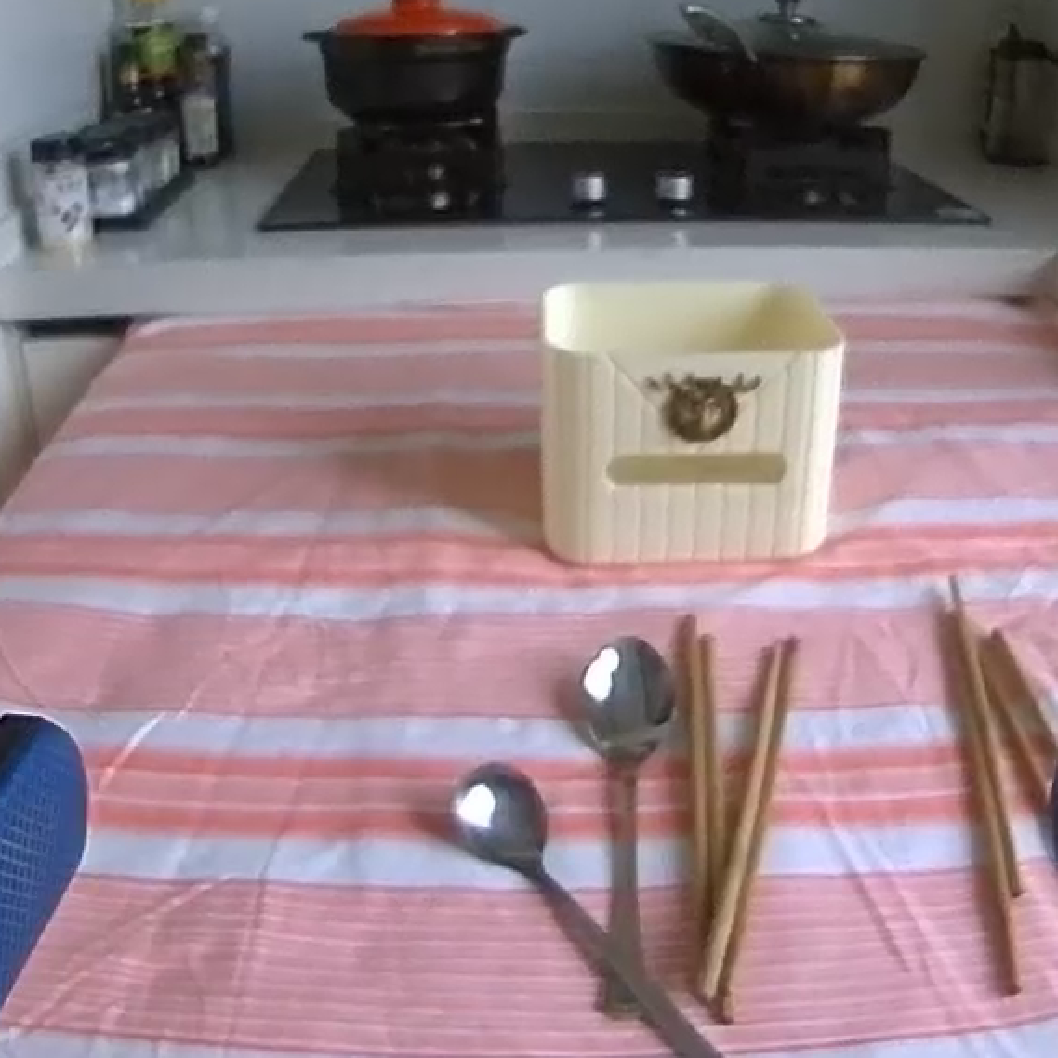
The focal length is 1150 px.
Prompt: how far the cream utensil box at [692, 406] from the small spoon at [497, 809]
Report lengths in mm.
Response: Roughly 252 millimeters in a straight line.

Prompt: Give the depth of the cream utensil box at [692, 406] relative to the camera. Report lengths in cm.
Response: Roughly 60.2 centimeters.

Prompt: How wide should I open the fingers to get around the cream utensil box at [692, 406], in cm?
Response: Looks like 16.0 centimeters.

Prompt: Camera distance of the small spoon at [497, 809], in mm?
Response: The small spoon at [497, 809] sits about 427 millimeters away.

